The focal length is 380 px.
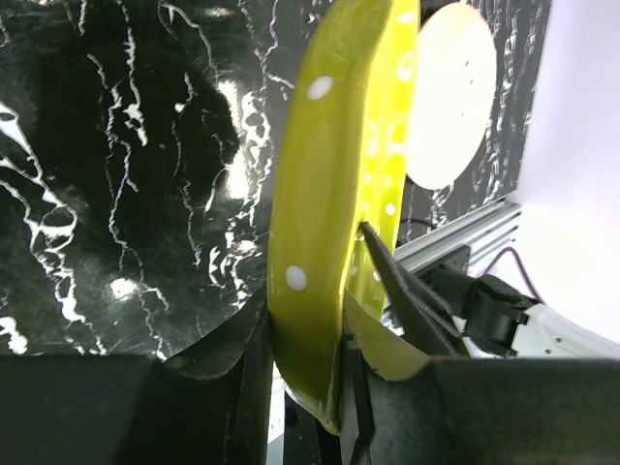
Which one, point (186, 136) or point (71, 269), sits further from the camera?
point (186, 136)

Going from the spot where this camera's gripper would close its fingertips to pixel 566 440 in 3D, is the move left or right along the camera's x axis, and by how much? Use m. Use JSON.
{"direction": "right", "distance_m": 0.022}

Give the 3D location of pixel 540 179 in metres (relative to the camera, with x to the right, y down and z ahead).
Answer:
(0.424, -0.105, 0.694)

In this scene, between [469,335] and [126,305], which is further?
[469,335]

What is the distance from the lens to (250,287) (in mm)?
350

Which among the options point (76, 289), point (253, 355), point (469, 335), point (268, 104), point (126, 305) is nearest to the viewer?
point (253, 355)

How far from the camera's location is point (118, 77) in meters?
0.23

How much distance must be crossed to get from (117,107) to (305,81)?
0.18m

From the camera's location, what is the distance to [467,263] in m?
0.63

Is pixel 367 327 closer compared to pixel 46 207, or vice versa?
pixel 367 327

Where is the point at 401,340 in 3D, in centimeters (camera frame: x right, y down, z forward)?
(2.0, 2.3, 8.4)

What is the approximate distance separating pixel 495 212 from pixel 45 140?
0.69 meters

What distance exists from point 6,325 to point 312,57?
248mm

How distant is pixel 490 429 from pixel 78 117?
261 millimetres

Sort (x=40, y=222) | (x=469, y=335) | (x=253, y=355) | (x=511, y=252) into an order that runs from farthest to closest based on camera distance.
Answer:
(x=511, y=252) > (x=469, y=335) > (x=40, y=222) > (x=253, y=355)

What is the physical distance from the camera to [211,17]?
257mm

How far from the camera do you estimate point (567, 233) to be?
0.69m

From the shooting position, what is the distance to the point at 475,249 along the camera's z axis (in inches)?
25.94

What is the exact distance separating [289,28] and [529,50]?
0.47 m

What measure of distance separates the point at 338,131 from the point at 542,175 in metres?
0.73

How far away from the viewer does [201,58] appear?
0.26 metres

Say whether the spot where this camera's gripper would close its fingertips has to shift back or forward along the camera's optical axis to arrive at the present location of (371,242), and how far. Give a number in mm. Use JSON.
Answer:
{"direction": "forward", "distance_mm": 42}

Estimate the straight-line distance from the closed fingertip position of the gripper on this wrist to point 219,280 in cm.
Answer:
19.3

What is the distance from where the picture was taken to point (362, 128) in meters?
0.10

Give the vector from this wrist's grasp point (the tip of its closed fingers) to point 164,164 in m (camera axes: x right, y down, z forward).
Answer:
(-0.102, -0.070, 0.116)

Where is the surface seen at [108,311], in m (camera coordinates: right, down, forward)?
(-0.145, 0.054, 0.269)

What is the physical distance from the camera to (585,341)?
0.41 m
